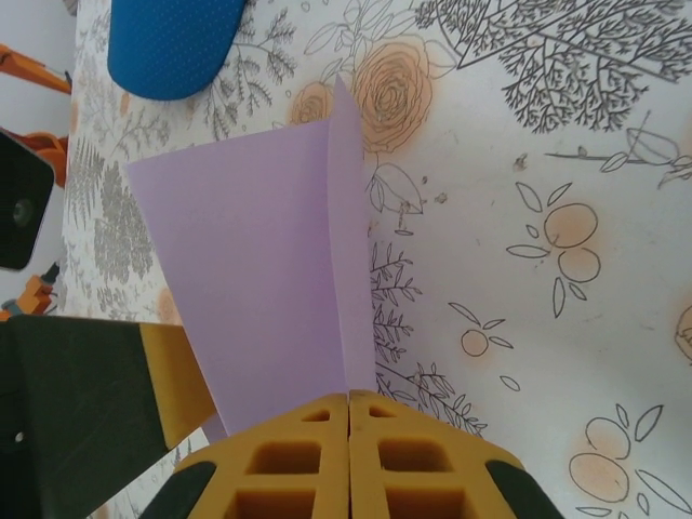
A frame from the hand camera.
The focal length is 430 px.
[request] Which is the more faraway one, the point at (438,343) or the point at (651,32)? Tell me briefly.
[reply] Looks like the point at (438,343).
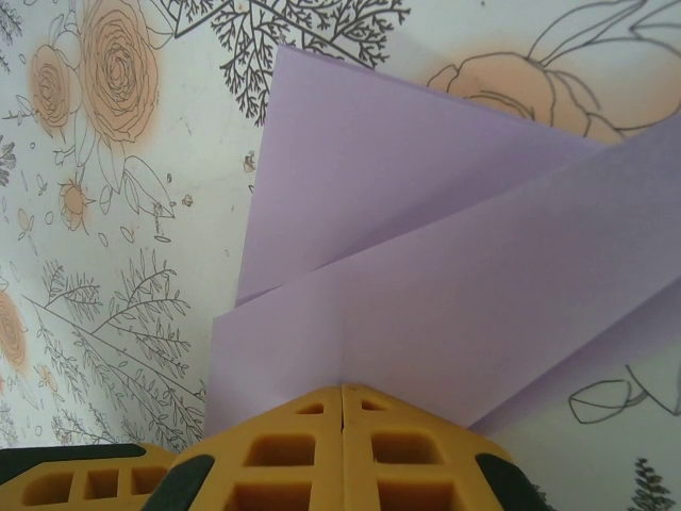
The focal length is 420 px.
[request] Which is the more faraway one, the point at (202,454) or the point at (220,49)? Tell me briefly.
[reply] Looks like the point at (220,49).
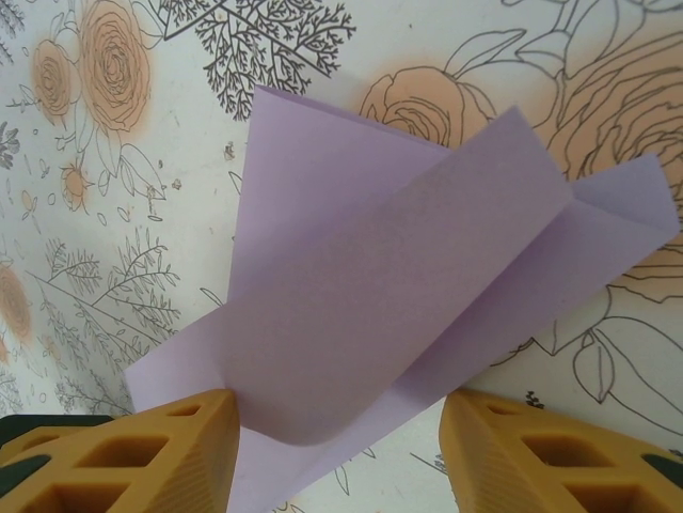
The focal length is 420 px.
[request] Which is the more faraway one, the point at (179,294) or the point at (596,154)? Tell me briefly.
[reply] Looks like the point at (179,294).
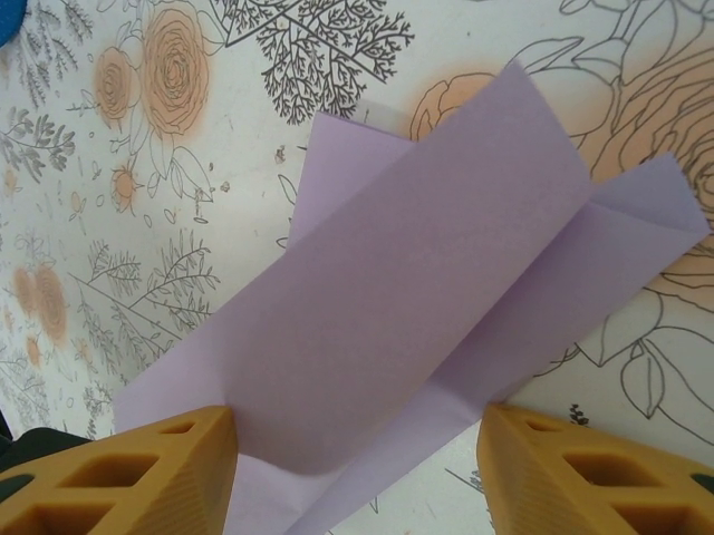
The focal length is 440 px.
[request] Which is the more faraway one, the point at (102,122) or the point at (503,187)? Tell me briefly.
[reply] Looks like the point at (102,122).
